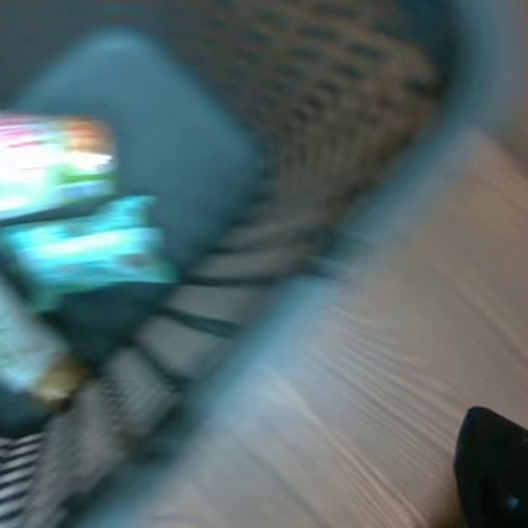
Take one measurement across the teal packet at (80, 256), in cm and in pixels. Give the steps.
Real size ≈ 13.0 cm
Edges: (19, 272), (161, 236)
Size in the image = √((161 − 19)² + (272 − 236)²) = 146 px
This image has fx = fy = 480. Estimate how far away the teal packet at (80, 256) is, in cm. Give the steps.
Depth = focal length × real size ÷ size in the image = 480 × 13.0 ÷ 146 = 42.7 cm
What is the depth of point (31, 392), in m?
0.383
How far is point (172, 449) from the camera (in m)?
0.189
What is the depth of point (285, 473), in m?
0.475
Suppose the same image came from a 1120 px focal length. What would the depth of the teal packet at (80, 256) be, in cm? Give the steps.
Depth = focal length × real size ÷ size in the image = 1120 × 13.0 ÷ 146 = 99.7 cm
